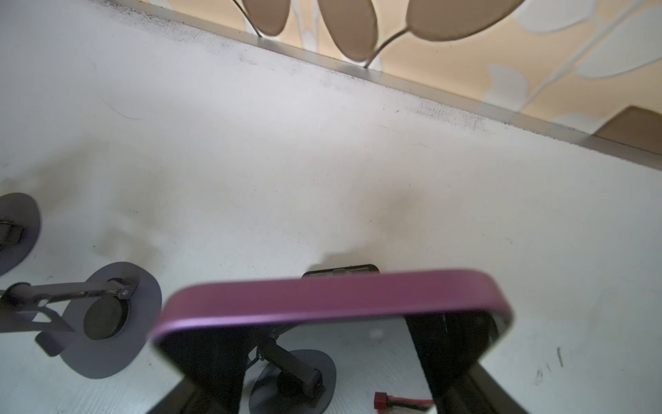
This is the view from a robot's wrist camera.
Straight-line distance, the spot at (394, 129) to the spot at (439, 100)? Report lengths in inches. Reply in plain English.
The spot at (394, 129) and the spot at (439, 100) are 2.8 inches apart.
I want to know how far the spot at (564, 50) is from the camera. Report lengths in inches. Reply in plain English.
From the viewpoint of this photo, the spot at (564, 50) is 8.4 inches away.
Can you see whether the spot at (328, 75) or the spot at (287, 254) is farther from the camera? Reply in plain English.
Checking the spot at (328, 75) against the spot at (287, 254), the farther from the camera turns out to be the spot at (328, 75).
